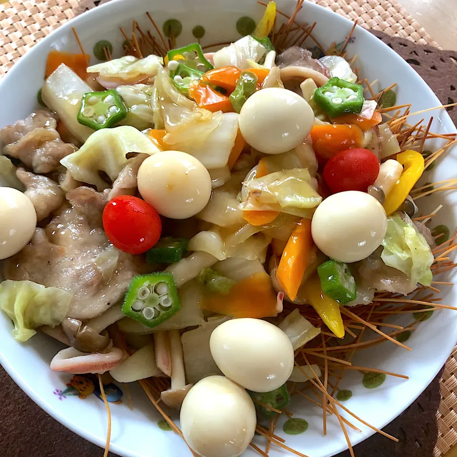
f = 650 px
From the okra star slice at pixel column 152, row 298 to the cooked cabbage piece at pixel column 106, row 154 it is 6.2 centimetres.
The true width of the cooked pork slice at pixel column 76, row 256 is 4.0 centimetres.
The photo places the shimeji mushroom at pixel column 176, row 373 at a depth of 25.2 centimetres.
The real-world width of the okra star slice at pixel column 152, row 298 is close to 2.0 centimetres.
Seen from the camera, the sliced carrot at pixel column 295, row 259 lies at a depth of 24.3 centimetres.
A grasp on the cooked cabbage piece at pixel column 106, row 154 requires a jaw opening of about 2.0 centimetres.
